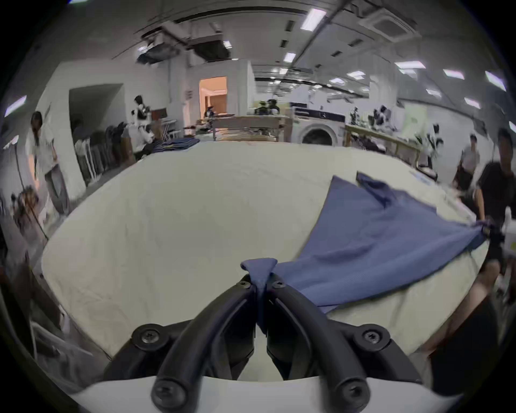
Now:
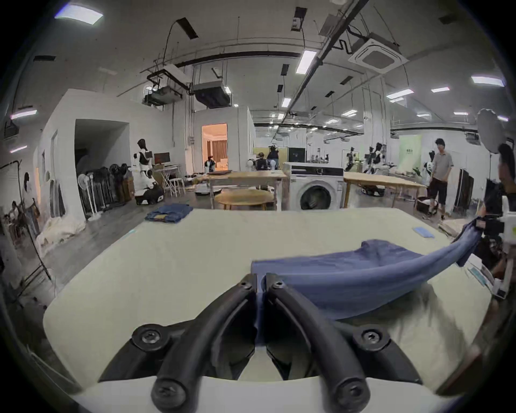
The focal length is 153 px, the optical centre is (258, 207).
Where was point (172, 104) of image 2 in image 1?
[168, 60]
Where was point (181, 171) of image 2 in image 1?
[179, 126]
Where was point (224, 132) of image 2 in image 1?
[222, 86]
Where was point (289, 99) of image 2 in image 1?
[292, 54]
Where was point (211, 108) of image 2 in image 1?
[210, 62]
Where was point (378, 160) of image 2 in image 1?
[381, 121]
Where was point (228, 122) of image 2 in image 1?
[228, 75]
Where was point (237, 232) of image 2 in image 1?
[245, 151]
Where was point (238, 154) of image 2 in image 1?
[237, 109]
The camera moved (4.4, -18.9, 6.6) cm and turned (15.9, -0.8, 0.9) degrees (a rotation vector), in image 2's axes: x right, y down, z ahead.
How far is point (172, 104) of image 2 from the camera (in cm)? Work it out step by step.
Same point in image 1: (168, 60)
Lens distortion: too large to triangulate
Estimated depth ≈ 456.5 cm
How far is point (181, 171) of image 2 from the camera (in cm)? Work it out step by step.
Same point in image 1: (179, 126)
Lens distortion: too large to triangulate
Estimated depth ≈ 549.3 cm
